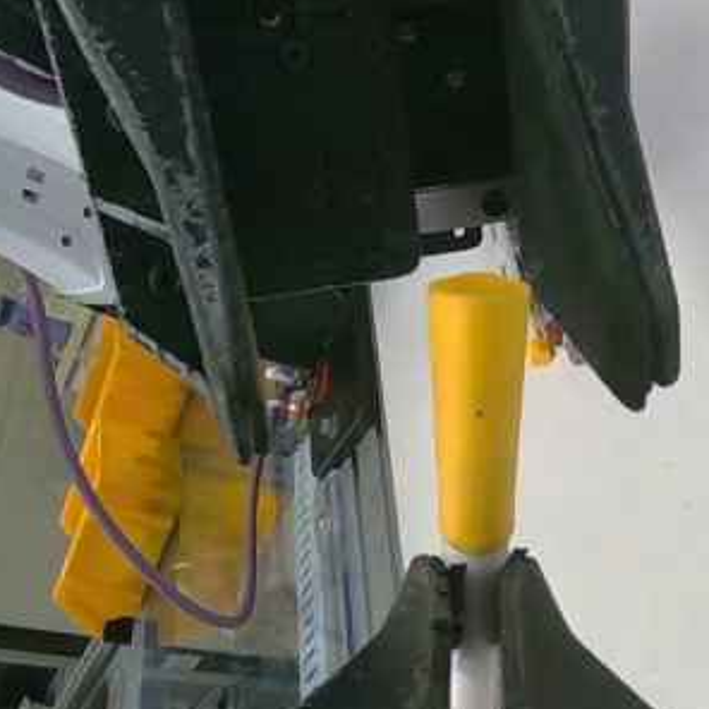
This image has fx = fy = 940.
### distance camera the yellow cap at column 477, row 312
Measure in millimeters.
108 mm

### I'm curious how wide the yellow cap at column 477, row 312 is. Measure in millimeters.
11 mm

